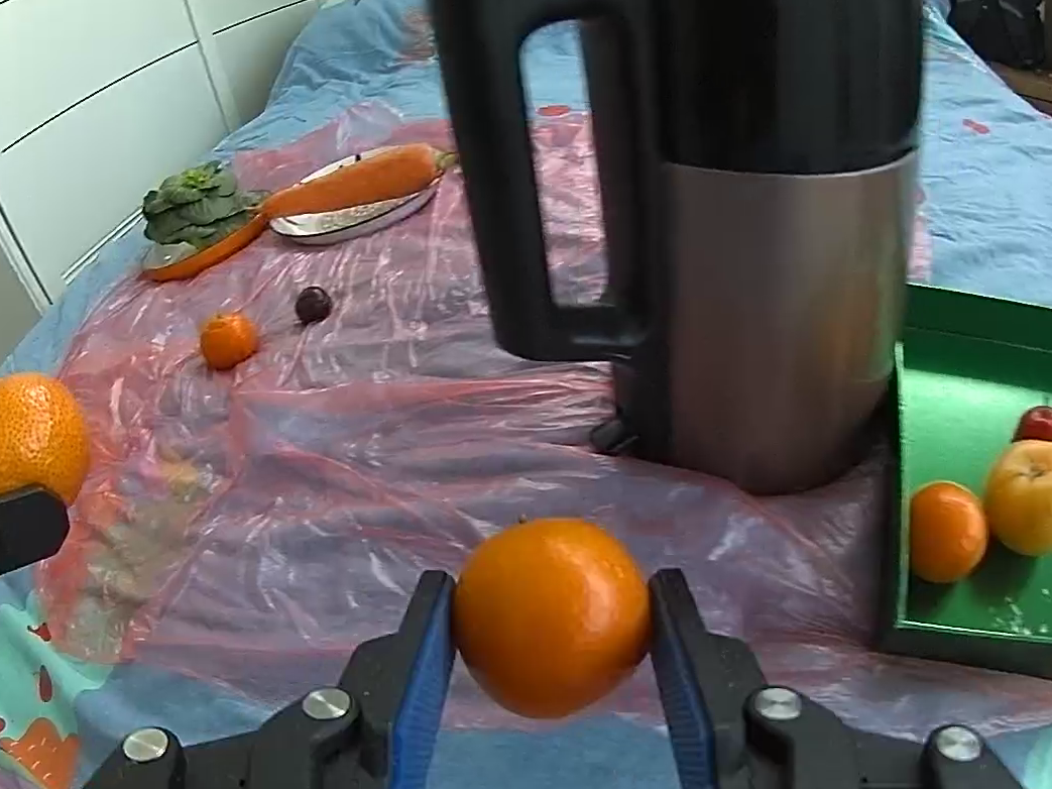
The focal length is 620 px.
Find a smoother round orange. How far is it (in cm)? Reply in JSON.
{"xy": [554, 614], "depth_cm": 10.2}
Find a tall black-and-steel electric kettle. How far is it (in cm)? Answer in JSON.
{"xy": [728, 192], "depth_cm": 18.8}
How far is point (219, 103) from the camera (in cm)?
127.4
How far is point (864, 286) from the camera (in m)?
0.21
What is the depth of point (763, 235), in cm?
19.4
